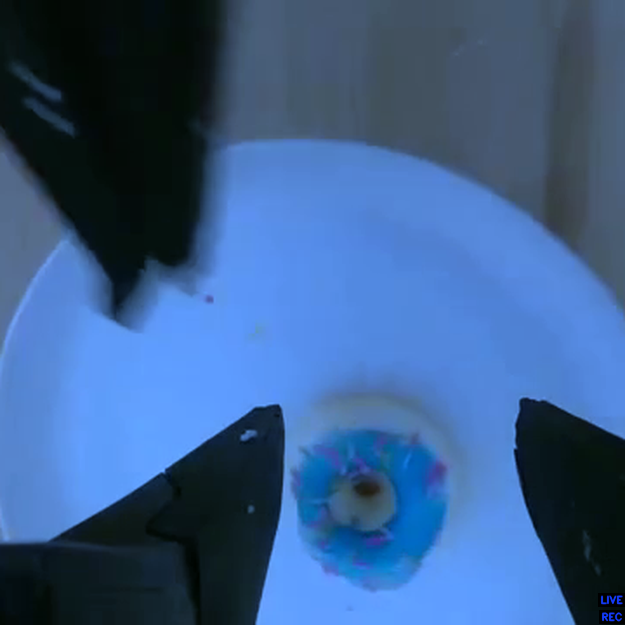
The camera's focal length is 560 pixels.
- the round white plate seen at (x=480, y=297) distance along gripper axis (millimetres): 40
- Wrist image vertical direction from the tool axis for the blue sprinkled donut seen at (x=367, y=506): down
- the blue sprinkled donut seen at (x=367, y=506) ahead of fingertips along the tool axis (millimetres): 33
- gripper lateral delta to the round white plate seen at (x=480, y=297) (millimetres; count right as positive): +24
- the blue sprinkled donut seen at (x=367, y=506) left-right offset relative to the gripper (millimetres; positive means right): -4
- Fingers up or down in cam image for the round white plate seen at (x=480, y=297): up
